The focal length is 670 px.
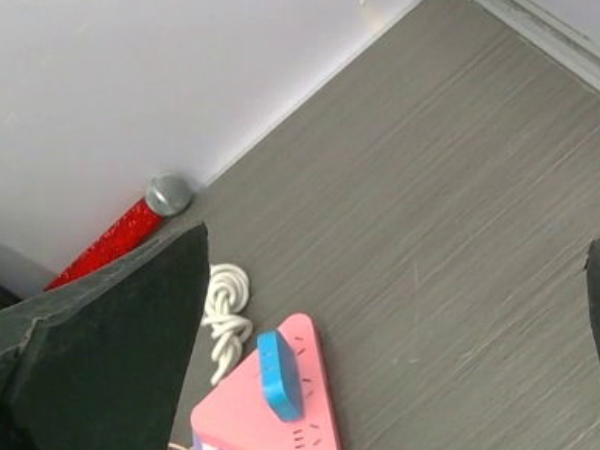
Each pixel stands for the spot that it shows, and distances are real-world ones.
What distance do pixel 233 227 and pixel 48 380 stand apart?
2.337 ft

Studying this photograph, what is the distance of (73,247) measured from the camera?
896mm

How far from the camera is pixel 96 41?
74.2cm

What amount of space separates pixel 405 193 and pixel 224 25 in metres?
0.293

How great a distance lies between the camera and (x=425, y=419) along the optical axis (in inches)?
21.55

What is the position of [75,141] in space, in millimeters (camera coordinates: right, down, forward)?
(-252, -96, 809)

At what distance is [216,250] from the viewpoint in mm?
803

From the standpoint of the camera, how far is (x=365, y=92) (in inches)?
30.81

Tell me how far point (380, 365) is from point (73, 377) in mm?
518

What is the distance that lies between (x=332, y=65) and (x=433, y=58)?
0.477ft

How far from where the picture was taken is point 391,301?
62.2 cm

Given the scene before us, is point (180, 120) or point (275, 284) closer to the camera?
point (275, 284)

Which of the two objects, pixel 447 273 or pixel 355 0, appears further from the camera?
pixel 355 0

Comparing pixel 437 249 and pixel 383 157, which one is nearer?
pixel 437 249

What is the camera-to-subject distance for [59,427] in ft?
0.318

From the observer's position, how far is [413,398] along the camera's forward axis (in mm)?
565

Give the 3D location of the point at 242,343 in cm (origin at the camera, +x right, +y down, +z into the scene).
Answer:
(-5.4, 11.8, 70.1)
